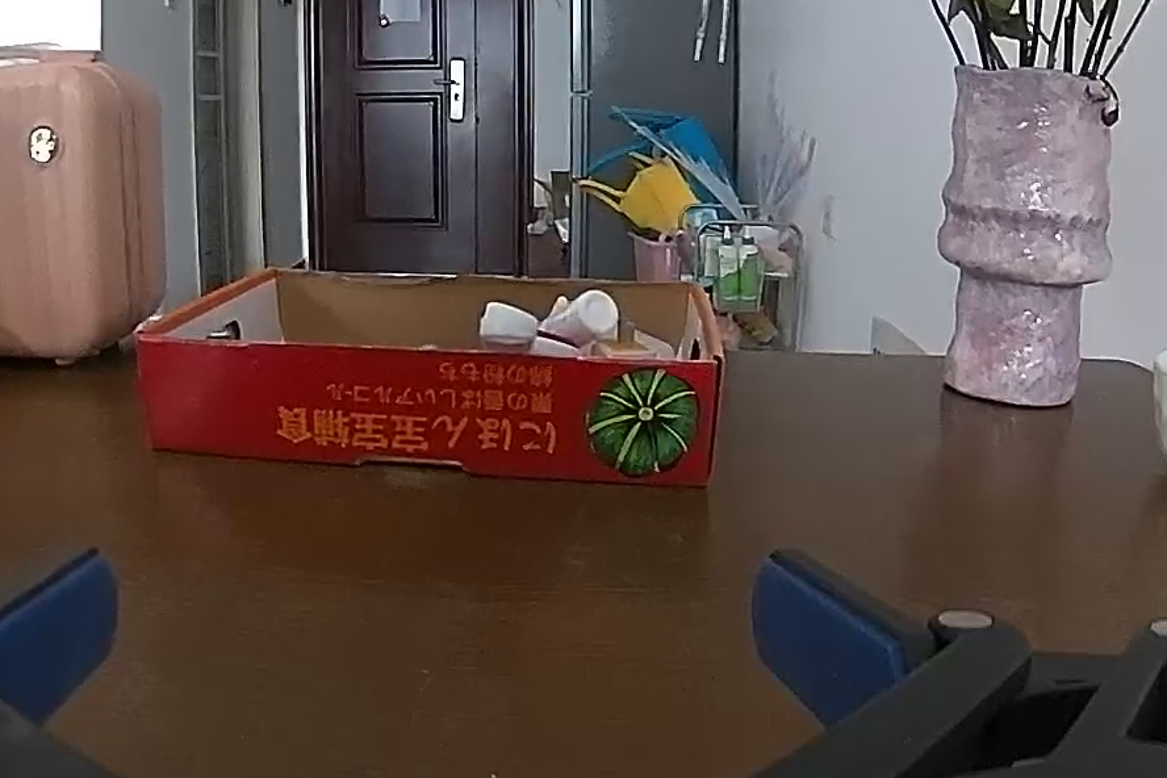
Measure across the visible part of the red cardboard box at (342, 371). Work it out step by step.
Actual size ≈ 31.8 cm
Edge pixels: (137, 363), (722, 387)
Apparent size = √((722 - 137)² + (387 - 363)²) = 585 px
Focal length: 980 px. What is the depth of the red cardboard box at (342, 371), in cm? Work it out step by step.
Distance = focal length × actual size / apparent size = 980 × 31.8 / 585 = 53.3 cm
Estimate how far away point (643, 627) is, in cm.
36.1
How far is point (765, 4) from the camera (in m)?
2.547
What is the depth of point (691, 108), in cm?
306.2
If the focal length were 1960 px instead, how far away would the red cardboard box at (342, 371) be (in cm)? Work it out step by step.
Distance = focal length × actual size / apparent size = 1960 × 31.8 / 585 = 106.5 cm
